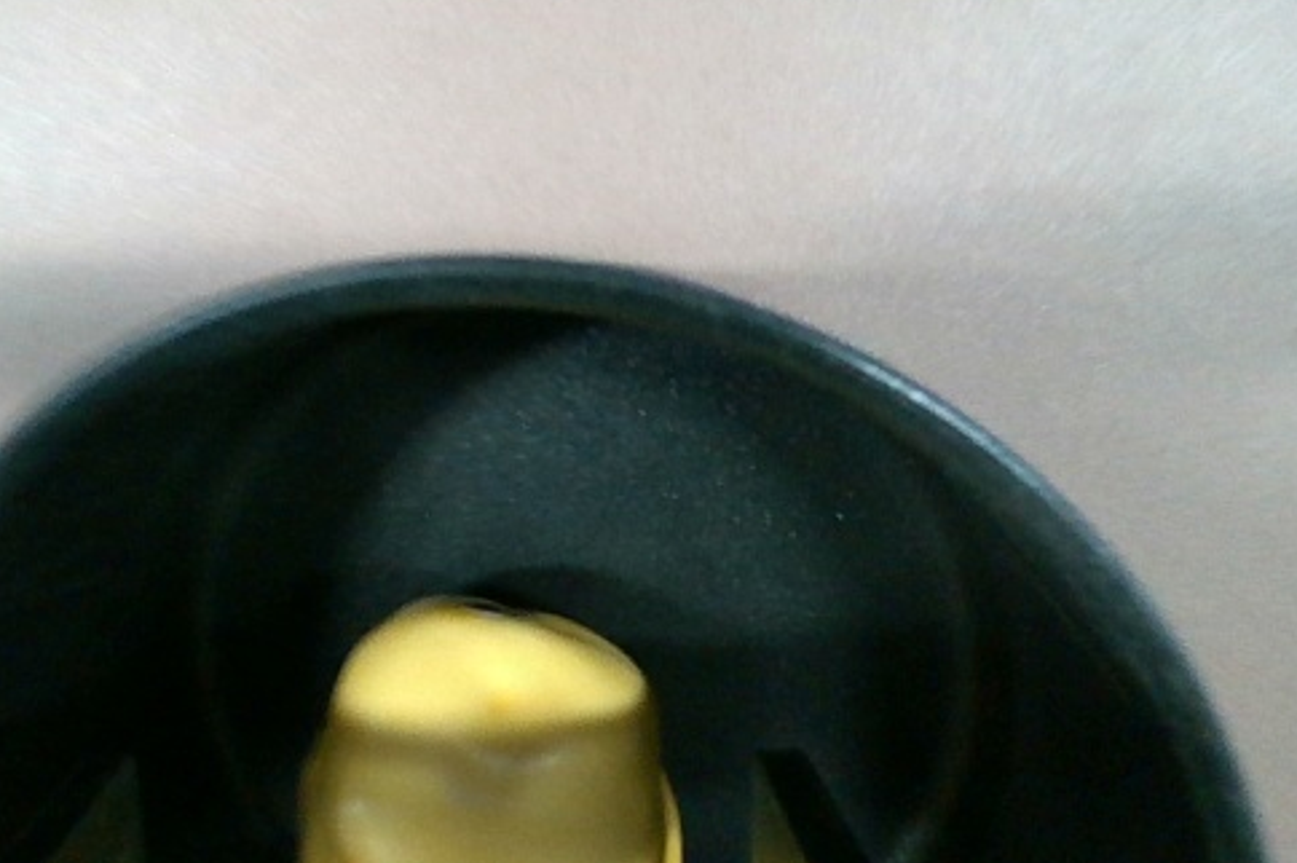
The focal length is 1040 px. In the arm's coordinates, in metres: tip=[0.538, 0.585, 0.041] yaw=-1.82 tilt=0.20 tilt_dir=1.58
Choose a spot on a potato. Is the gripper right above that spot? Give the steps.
Potato: pixel (491, 845)
Where the gripper would land: (447, 770)
Error right in the picture ≈ 0.010 m
Error up in the picture ≈ -0.004 m
Picture right, in the arm's axes = (cos(yaw), sin(yaw)) = (cos(-1.82), sin(-1.82)) = (-0.247, -0.969)
Picture up, in the arm's axes = (-sin(yaw), cos(yaw)) = (0.969, -0.247)
Move = error right × picture right + error up × picture up = 0.010 × (-0.247, -0.969) + (-0.004) × (0.969, -0.247) = (-0.006, -0.009) m
Goal = tip + move = (0.538, 0.585) + (-0.006, -0.009) = (0.532, 0.576) m
Distance to move = √((-0.006)² + (-0.009)²) = 0.011 m
Lined up (within 0.02 m)? 0.011 < 0.02, so yes
